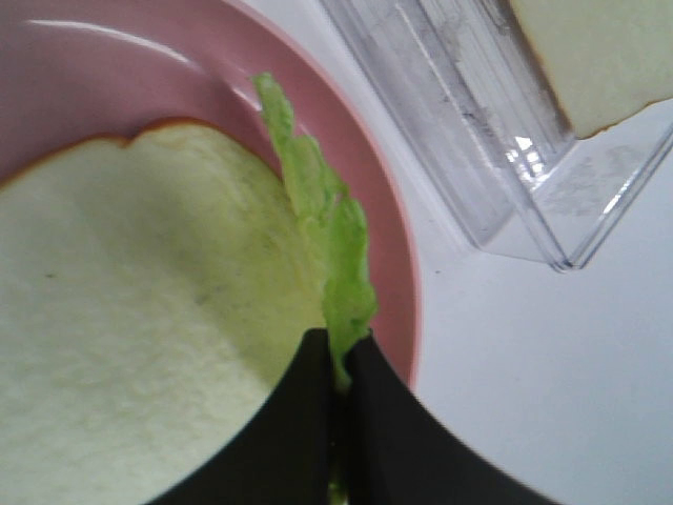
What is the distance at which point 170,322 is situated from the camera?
154 millimetres

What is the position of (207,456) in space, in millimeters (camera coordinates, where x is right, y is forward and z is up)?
(-39, 159, -69)

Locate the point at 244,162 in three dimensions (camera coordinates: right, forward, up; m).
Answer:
(-0.030, 0.170, 0.022)

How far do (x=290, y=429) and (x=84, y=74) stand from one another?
13.5cm

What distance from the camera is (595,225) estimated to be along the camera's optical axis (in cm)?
22.4

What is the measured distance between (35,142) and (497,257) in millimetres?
206

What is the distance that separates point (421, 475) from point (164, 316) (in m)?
0.107

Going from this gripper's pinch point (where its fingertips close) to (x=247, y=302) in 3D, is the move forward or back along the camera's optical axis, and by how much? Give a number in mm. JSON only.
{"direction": "forward", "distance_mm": 43}

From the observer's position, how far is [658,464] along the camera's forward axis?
1.071ft

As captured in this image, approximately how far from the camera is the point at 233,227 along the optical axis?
0.162 m

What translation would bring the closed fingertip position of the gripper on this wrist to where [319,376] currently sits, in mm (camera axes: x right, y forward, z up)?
(-3, -27, 5)

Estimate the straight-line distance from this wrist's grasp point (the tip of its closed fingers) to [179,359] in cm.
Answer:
5.8

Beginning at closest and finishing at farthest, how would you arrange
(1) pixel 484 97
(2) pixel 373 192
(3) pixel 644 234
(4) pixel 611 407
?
(2) pixel 373 192 → (1) pixel 484 97 → (4) pixel 611 407 → (3) pixel 644 234

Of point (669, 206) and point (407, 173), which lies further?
point (669, 206)

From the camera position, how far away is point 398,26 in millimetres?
194

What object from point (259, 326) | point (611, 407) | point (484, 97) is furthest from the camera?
point (611, 407)

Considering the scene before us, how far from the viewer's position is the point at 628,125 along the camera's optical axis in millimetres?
274

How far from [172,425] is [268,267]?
0.054 meters

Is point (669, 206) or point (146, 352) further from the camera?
point (669, 206)

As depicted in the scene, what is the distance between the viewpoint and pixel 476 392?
0.827ft

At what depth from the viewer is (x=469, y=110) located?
0.626ft

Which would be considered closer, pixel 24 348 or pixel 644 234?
pixel 24 348

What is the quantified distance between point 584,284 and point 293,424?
26.2 cm

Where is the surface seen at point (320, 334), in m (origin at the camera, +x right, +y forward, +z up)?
(-0.003, 0.113, -0.023)

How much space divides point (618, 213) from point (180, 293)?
182mm

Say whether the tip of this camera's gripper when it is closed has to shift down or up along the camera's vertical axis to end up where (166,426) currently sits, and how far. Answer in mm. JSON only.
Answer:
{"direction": "down", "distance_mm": 26}

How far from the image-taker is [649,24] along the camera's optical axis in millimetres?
232
